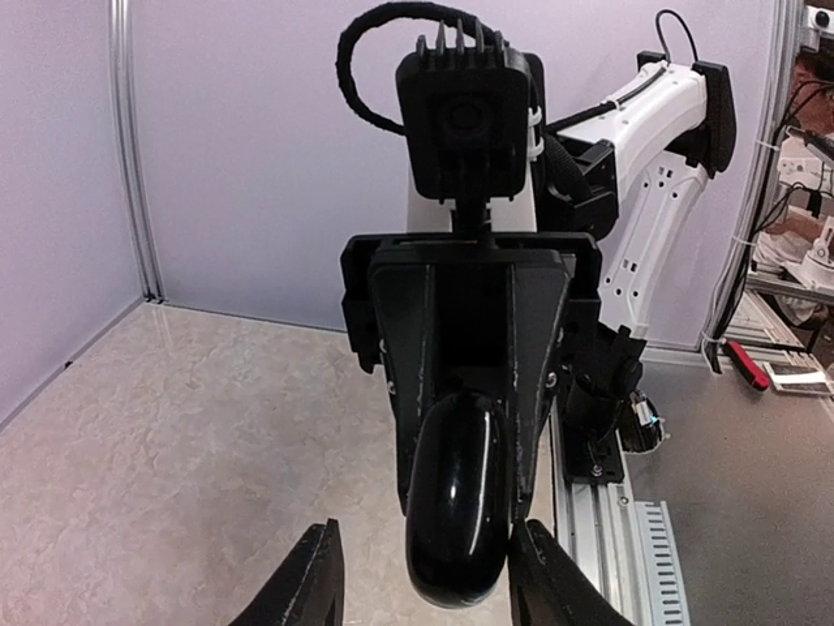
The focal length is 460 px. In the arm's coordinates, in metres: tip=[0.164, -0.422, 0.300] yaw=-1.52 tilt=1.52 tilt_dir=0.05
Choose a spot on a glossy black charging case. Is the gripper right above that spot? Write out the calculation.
Glossy black charging case: at (456, 502)
Where the gripper would land: (423, 541)
Offset right in the image ≈ 0.006 m
Offset up in the image ≈ 0.000 m
Image right, in the arm's axes = (cos(yaw), sin(yaw)) = (cos(-1.52), sin(-1.52)) = (0.051, -0.999)
Image up, in the arm's axes = (-sin(yaw), cos(yaw)) = (0.999, 0.051)
Move = offset right · image right + offset up · image up = 0.006 · (0.051, -0.999) + 0.000 · (0.999, 0.051) = (0.000, -0.006) m
Goal = tip + move = (0.164, -0.422) + (0.000, -0.006) = (0.164, -0.428) m
Distance to move = √(0.000² + (-0.006)²) = 0.006 m
Lined up (within 0.02 m)? 0.006 < 0.02, so yes
